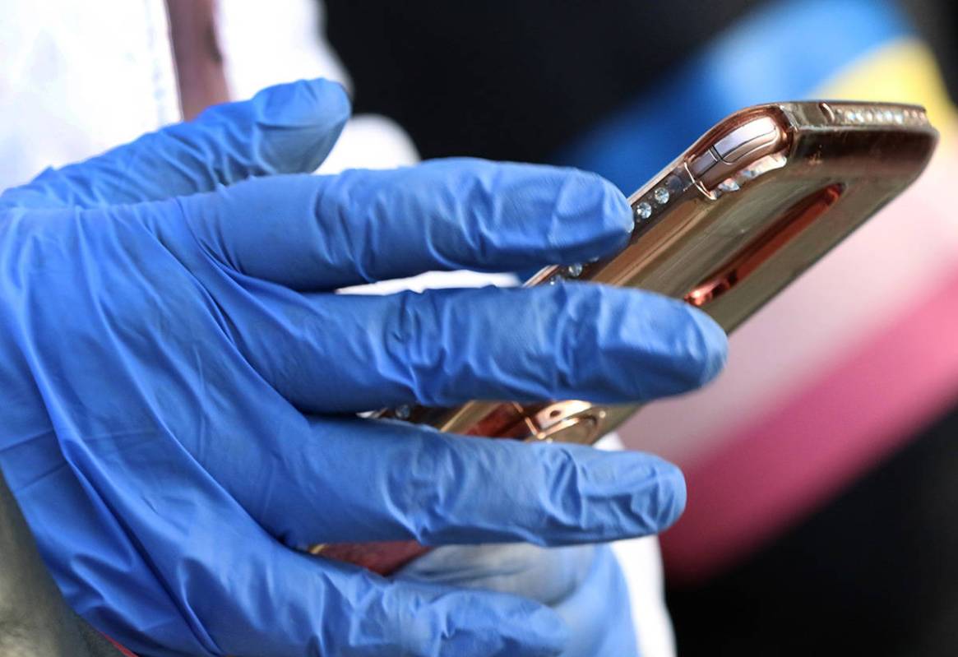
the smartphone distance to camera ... 239 millimeters
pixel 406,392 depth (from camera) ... 233 millimeters
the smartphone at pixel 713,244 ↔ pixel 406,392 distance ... 60 millimeters
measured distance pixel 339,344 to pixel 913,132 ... 107 millimeters
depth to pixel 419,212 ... 229 millimeters
